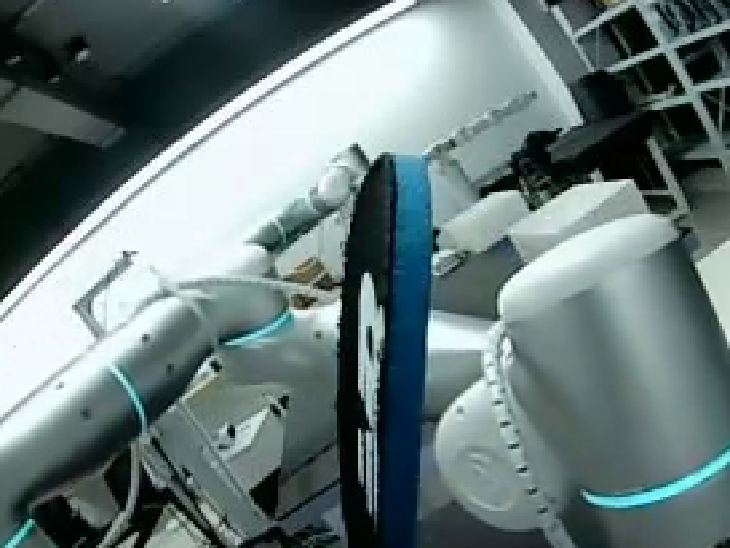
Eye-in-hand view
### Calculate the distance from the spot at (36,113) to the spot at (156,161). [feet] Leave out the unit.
4.8

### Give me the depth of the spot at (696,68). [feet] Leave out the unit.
11.8

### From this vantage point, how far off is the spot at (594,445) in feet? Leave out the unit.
0.7

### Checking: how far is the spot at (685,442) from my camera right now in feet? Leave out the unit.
0.7

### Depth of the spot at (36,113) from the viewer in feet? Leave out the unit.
10.1

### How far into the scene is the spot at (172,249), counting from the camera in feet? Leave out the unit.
15.5

